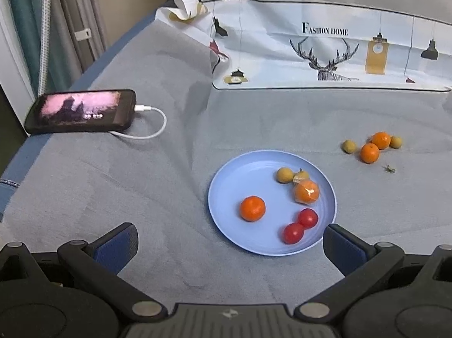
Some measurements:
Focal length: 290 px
depth to the tangerine: 40.8 centimeters
depth to the blue plate: 46.5 centimeters
depth to the phone: 34.5 centimeters
depth to the small stem scrap: 48.8 centimeters
depth to the wrapped orange fruit: 42.5 centimeters
